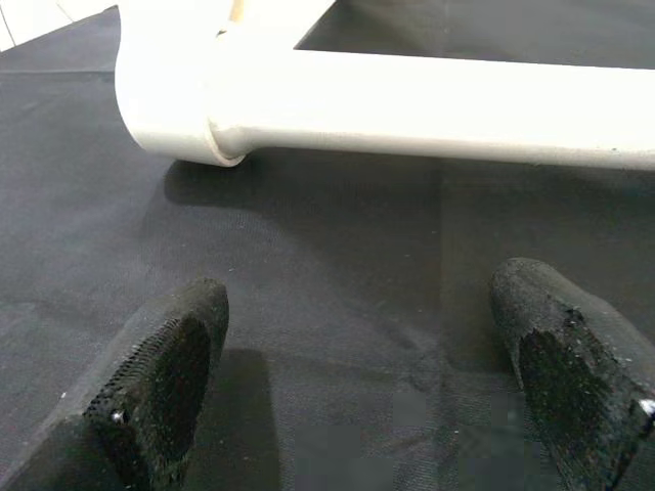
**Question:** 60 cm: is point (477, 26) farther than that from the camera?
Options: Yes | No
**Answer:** No

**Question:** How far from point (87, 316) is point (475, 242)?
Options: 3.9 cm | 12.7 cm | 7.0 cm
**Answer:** 12.7 cm

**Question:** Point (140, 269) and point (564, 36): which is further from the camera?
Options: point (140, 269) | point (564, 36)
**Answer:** point (564, 36)

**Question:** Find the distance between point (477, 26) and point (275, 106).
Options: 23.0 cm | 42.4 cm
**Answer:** 23.0 cm

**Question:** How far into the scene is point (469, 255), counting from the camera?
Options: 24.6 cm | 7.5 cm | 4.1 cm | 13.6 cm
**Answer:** 13.6 cm

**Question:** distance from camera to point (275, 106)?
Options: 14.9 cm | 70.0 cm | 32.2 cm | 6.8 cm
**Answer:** 14.9 cm

